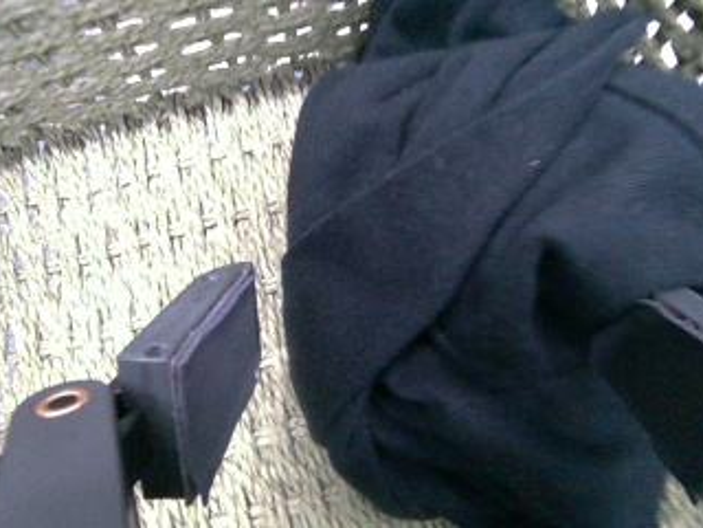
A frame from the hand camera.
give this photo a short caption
a gripper reaching around a bunched-up dark cloth on a woven surface.

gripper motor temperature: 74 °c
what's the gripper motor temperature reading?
74 °c

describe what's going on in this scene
a crumpled dark navy or black piece of fabric is lying on a pale woven surface, with a darker open weave along the top. two dark gripper fingers come in from the left and right, with the right one up against the fabric.

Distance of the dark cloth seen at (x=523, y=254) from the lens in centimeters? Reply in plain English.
Around 10.6 centimeters.

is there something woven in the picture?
yes, there is

